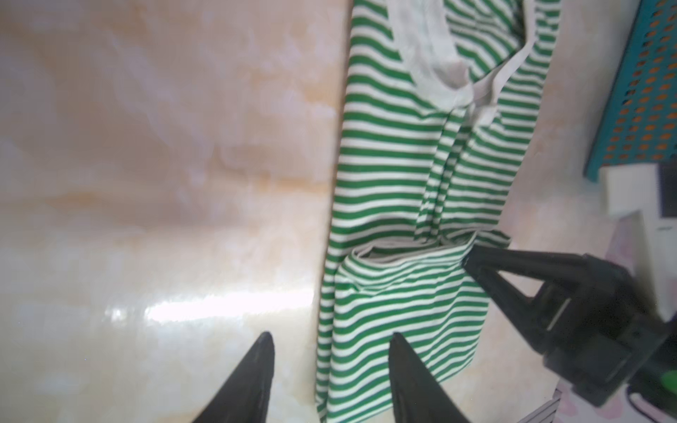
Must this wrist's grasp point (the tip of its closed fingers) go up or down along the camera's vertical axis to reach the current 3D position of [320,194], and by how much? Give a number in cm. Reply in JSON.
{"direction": "up", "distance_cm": 6.1}

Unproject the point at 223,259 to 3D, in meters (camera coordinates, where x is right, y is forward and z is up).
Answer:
(-0.061, 0.133, -0.026)

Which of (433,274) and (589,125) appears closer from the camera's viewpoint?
(433,274)

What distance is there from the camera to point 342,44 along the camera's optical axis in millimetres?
136

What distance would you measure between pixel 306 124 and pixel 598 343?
213mm

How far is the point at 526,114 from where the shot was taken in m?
0.209

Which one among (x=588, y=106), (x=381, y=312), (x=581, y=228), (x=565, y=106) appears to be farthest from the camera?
(x=581, y=228)

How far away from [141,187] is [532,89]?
0.966 feet

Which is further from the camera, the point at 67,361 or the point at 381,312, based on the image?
the point at 381,312

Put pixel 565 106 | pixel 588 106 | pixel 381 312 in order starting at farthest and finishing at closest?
pixel 588 106 → pixel 565 106 → pixel 381 312

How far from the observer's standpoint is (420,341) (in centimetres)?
20.9

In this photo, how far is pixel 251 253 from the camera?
0.459 feet

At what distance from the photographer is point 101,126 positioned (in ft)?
0.326

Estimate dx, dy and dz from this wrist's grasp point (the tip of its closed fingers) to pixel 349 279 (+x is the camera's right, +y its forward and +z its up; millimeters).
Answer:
(13, 62, 8)

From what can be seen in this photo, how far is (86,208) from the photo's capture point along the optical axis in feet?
0.338

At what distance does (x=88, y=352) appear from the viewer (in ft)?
0.375

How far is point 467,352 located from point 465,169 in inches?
7.53

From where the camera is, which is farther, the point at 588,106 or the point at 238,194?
the point at 588,106

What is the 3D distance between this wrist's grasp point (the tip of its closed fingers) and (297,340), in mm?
85

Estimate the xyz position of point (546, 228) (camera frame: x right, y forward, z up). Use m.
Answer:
(0.284, 0.311, -0.022)

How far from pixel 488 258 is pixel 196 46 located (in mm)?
226

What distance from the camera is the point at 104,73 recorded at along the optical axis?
0.097 meters

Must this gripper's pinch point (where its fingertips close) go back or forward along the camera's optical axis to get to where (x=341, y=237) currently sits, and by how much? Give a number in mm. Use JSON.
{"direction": "forward", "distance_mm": 59}

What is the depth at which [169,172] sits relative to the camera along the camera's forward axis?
114 mm

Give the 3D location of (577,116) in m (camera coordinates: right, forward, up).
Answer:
(0.298, 0.285, 0.107)

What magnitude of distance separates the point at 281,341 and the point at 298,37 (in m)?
0.175

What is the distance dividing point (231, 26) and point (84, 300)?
13.8cm
